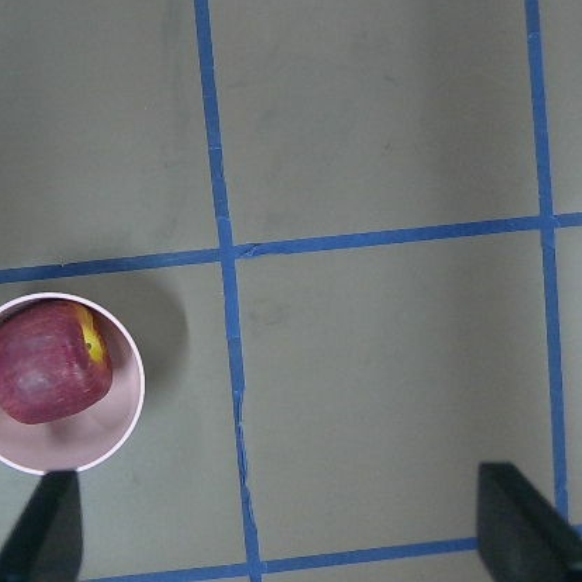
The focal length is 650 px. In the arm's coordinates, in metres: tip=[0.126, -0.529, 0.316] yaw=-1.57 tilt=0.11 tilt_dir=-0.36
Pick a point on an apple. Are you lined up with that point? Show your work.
Apple: pixel (47, 353)
Spot straight below the gripper: (231, 325)
Gap right in the image ≈ -0.117 m
Gap up in the image ≈ -0.008 m
Image right, in the arm's axes = (cos(yaw), sin(yaw)) = (cos(-1.57), sin(-1.57)) = (0.001, -1.000)
Image up, in the arm's axes = (-sin(yaw), cos(yaw)) = (1.000, 0.001)
Move = gap right × image right + gap up × image up = -0.117 × (0.001, -1.000) + (-0.008) × (1.000, 0.001) = (-0.008, 0.117) m
Target = tip + move = (0.126, -0.529) + (-0.008, 0.117) = (0.118, -0.412) m
Length of the move = √((-0.008)² + 0.117²) = 0.117 m
Lined up (within 0.02 m)? 0.117 ≥ 0.02, so no
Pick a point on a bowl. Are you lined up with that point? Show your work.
Bowl: pixel (80, 440)
Spot straight below the gripper: (231, 325)
Gap right in the image ≈ -0.106 m
Gap up in the image ≈ -0.076 m
Image right, in the arm's axes = (cos(yaw), sin(yaw)) = (cos(-1.57), sin(-1.57)) = (0.001, -1.000)
Image up, in the arm's axes = (-sin(yaw), cos(yaw)) = (1.000, 0.001)
Move = gap right × image right + gap up × image up = -0.106 × (0.001, -1.000) + (-0.076) × (1.000, 0.001) = (-0.076, 0.106) m
Target = tip + move = (0.126, -0.529) + (-0.076, 0.106) = (0.050, -0.423) m
Length of the move = √((-0.076)² + 0.106²) = 0.130 m
Lined up (within 0.02 m)? 0.130 ≥ 0.02, so no
